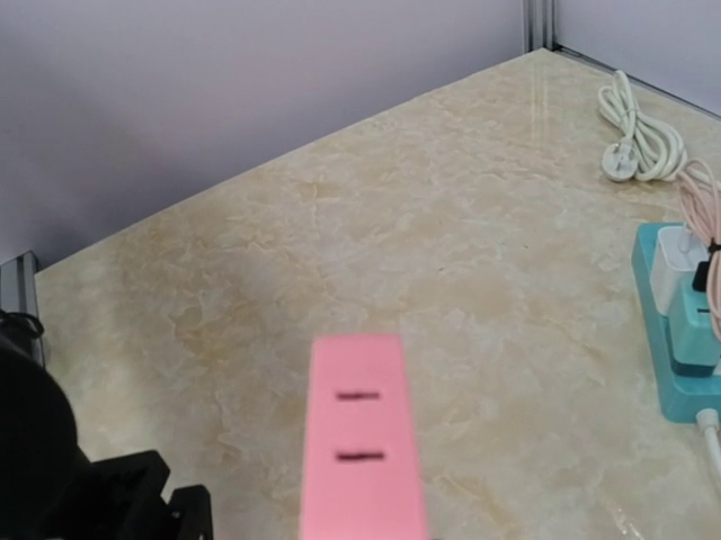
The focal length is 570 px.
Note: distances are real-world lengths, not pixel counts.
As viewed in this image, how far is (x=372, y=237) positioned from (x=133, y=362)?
0.23 meters

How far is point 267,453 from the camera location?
0.36 meters

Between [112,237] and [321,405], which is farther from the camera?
[112,237]

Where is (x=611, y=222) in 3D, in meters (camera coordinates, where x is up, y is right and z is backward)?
(0.041, 0.218, -0.465)

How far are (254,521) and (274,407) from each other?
8.4 centimetres

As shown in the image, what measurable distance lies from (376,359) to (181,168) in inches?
23.75

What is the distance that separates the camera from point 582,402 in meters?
0.35

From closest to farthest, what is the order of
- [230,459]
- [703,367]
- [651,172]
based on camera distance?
[703,367]
[230,459]
[651,172]

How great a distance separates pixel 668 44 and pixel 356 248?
456mm

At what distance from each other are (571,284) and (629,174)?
0.14 m

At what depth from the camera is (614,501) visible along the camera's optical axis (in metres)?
0.30

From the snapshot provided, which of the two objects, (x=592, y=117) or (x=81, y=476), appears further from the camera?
(x=592, y=117)

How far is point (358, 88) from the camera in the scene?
704 millimetres

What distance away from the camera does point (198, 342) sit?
450 mm

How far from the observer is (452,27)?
0.72 metres

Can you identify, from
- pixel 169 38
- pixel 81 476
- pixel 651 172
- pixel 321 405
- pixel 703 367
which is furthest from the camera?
pixel 169 38

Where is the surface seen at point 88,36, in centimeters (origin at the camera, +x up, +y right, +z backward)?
(23.4, -26.6, -51.9)

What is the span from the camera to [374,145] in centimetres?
62.4

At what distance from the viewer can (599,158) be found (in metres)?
0.54

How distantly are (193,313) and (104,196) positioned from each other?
0.780ft

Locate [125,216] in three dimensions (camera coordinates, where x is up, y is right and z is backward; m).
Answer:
(0.063, -0.269, -0.645)

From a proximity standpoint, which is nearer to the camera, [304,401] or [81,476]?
[81,476]

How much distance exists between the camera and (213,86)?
0.61 m
